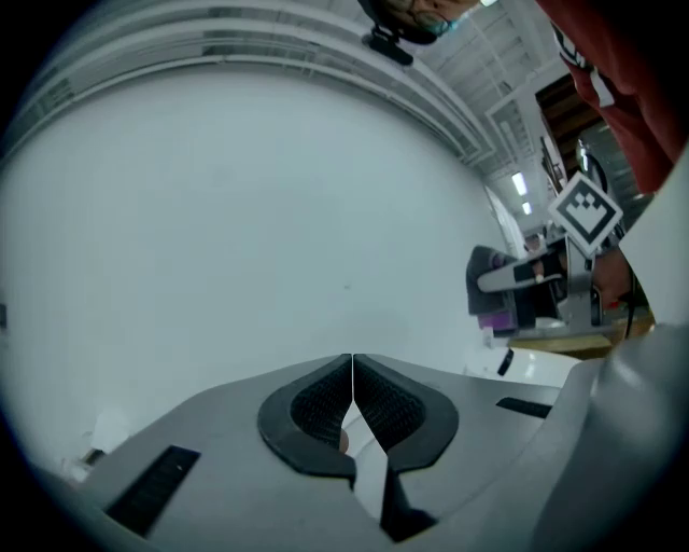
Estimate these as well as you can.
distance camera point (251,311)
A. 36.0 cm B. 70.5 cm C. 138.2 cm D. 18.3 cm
A

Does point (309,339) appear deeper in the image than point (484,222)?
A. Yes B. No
B

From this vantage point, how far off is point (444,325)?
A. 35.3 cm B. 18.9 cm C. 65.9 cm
C

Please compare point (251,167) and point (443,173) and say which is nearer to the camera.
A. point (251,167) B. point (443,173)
A

